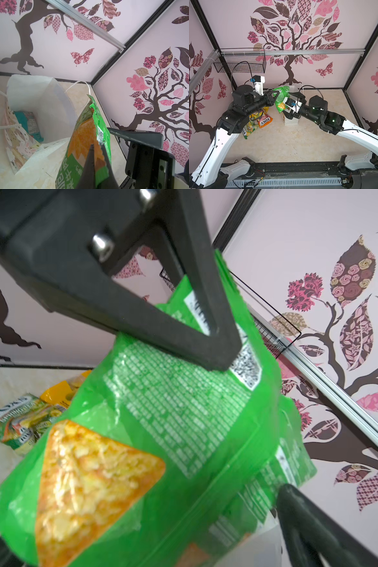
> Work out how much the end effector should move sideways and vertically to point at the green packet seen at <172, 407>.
1 mm to the right / 40 mm up
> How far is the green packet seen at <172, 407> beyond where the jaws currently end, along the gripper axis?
6 mm
